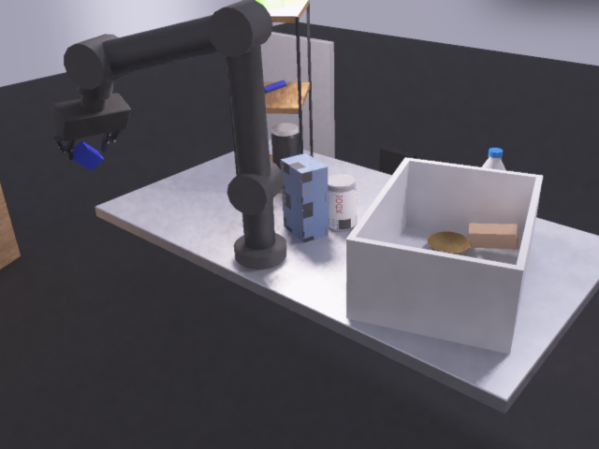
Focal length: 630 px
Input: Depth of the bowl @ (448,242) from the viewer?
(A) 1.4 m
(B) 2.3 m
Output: (A)
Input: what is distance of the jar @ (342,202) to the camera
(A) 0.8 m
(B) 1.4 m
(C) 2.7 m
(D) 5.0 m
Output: (B)
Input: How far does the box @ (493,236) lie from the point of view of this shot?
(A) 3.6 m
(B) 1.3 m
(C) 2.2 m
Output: (B)
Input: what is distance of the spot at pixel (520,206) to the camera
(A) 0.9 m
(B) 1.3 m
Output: (B)
